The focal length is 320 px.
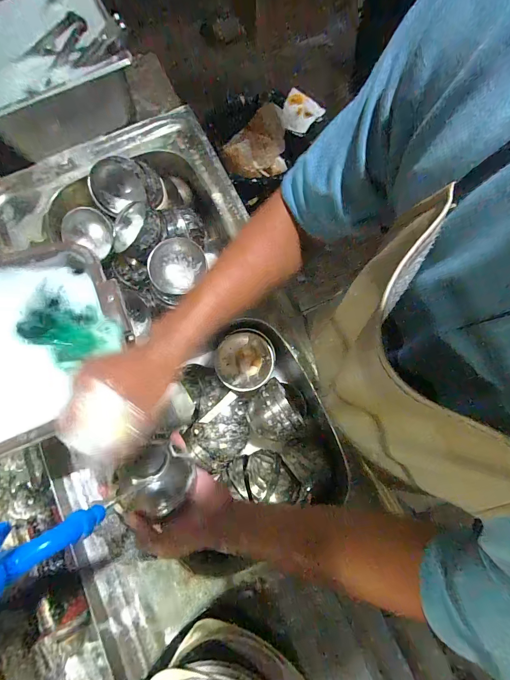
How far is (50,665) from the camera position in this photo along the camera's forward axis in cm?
47.5

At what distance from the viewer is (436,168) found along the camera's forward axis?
0.210 m

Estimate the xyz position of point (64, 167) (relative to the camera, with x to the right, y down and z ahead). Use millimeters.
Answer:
(-405, -366, 681)

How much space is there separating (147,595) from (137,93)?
0.952 m

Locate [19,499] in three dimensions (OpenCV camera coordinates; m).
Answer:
(-0.396, 0.269, 0.533)

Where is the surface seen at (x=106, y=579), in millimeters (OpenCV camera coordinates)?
(-232, 374, 495)

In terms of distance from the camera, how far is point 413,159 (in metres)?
0.231

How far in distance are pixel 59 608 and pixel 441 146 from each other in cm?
69.3

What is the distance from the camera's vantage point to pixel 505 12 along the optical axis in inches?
6.78

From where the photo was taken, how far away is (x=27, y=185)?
67.0 cm

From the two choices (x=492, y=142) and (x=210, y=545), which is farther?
(x=210, y=545)

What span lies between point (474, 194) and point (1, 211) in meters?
0.821

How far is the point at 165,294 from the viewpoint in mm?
628

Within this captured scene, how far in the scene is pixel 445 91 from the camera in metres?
0.199

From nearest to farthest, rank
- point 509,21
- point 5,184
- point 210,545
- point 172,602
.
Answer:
point 509,21
point 210,545
point 172,602
point 5,184

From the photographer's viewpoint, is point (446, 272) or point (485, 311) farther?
point (446, 272)

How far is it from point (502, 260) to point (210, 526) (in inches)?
15.92

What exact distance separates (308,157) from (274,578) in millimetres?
593

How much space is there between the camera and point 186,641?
0.439 meters

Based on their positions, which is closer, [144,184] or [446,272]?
[446,272]

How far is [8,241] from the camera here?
0.646 metres

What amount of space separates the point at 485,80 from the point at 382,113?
3.23 inches

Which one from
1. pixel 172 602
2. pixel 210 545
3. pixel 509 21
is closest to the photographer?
pixel 509 21
